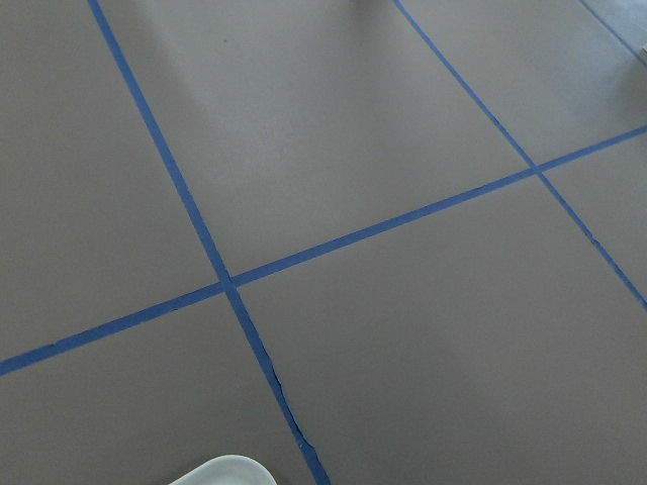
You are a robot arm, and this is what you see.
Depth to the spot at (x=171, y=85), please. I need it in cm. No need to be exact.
The depth is 48 cm.
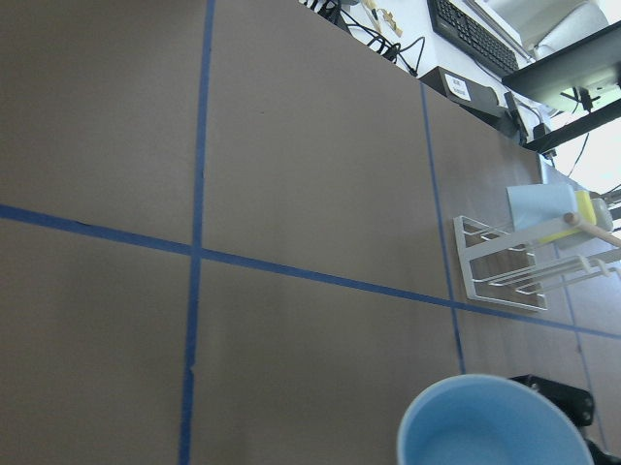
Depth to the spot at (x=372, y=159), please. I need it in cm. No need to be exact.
The depth is 63 cm.
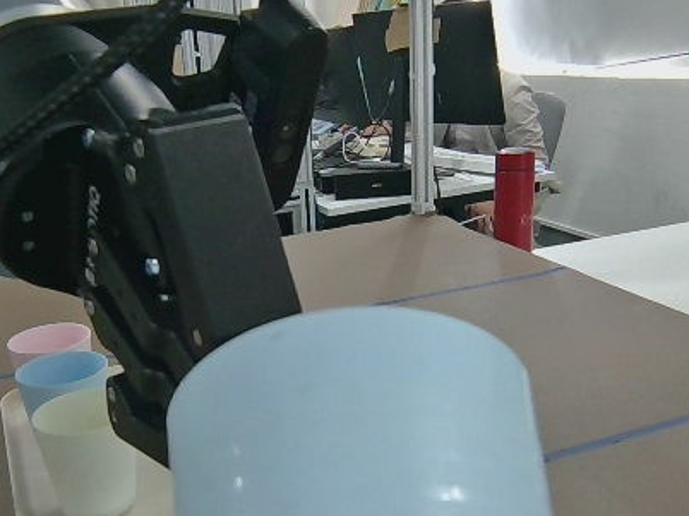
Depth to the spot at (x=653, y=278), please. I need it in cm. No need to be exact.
The depth is 137 cm.
